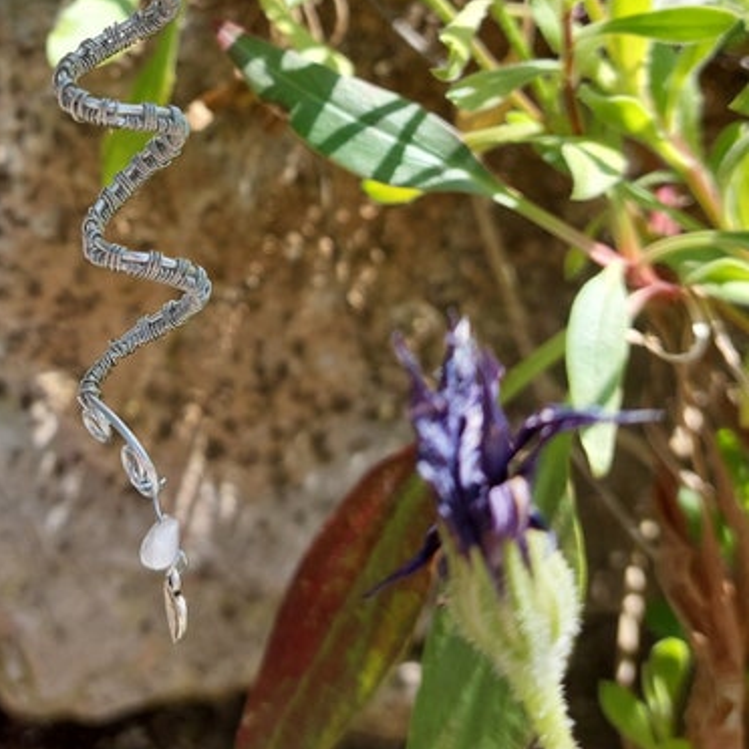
The green leaf at pixel (361, 121) has a width of 1.1 centimetres.
The purple flower at pixel (480, 452) measures 2.6 centimetres across.
From the look of it, the silver wire spiral is 21.4 centimetres from the camera.
The limestone rock at pixel (188, 391) lies at roughly 29.6 centimetres from the camera.
The distance from the camera to the purple flower at pixel (480, 452) is 22.0 centimetres.
